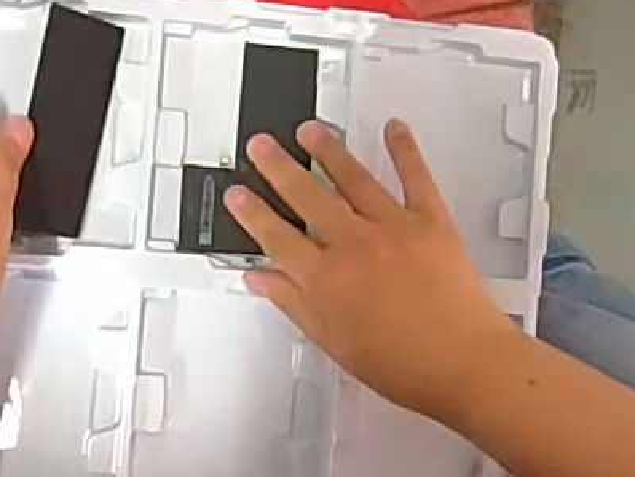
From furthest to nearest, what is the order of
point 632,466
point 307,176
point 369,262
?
point 307,176 > point 369,262 > point 632,466

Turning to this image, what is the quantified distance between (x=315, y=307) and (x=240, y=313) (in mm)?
63

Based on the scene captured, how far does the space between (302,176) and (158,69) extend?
0.092 meters

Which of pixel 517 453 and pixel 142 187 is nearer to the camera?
pixel 517 453

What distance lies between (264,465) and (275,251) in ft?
0.378

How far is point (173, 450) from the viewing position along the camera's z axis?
0.450 m

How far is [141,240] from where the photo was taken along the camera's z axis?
447mm

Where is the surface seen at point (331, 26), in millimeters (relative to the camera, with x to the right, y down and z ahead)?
(7, -109, 466)

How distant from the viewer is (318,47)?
1.548 feet

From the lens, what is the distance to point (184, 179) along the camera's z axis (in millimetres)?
460

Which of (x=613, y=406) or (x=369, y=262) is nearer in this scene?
(x=613, y=406)

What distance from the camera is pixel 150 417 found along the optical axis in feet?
1.475

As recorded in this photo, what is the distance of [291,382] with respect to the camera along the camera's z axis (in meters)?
0.466

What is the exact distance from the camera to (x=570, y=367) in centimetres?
37.1

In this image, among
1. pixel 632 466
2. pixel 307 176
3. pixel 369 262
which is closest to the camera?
pixel 632 466

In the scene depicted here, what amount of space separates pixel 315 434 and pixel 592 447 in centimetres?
15.2

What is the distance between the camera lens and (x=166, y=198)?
0.457 metres

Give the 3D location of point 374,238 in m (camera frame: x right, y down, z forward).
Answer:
(0.026, 0.000, 0.409)

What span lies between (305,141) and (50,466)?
20.5 cm

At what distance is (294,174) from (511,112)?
5.02 inches

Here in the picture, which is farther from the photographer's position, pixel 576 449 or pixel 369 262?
pixel 369 262

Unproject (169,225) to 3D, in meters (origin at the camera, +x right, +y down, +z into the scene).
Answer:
(-0.075, -0.006, 0.456)

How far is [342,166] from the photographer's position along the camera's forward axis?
444mm
